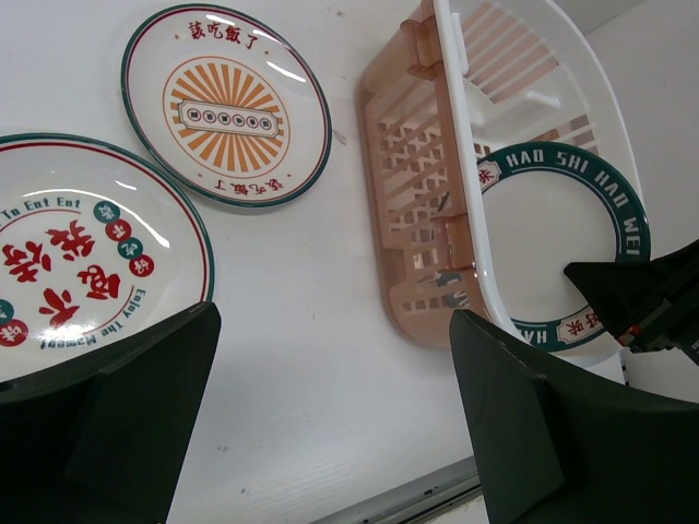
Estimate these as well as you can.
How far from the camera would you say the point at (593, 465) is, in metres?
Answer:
0.062 metres
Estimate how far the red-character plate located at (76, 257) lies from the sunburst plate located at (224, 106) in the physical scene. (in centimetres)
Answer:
19.0 centimetres
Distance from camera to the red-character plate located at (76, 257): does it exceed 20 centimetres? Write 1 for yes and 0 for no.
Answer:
1
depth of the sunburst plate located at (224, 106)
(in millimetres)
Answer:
405 millimetres
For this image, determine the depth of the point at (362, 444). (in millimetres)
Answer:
423 millimetres
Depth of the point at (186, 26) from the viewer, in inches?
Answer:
15.3 inches
